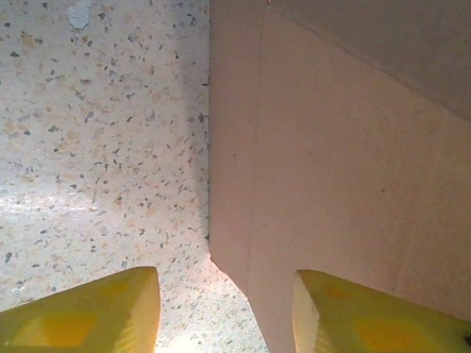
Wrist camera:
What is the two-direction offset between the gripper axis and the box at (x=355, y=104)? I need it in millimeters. 31 mm right, 35 mm up.
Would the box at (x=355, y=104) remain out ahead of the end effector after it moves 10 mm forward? Yes.
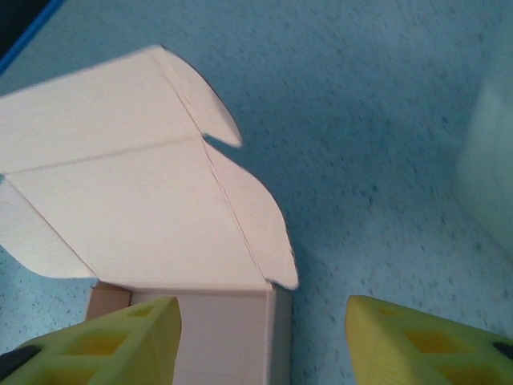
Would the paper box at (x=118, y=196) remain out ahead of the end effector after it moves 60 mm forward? Yes.
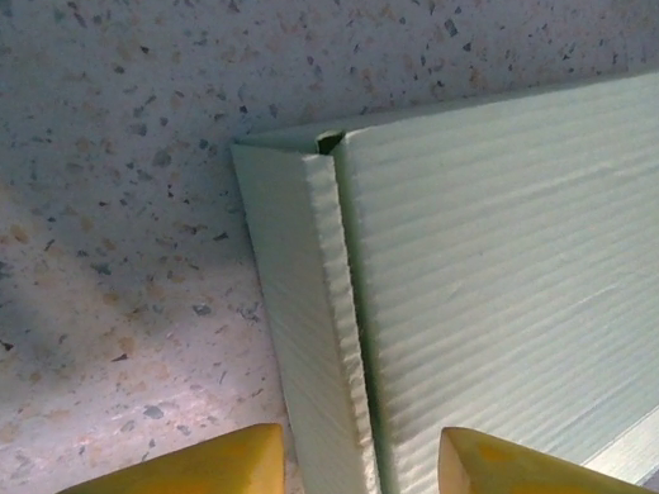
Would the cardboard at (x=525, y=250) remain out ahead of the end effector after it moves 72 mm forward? No.
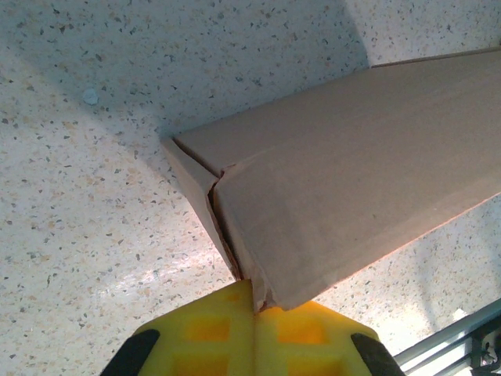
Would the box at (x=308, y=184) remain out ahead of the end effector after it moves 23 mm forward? No.
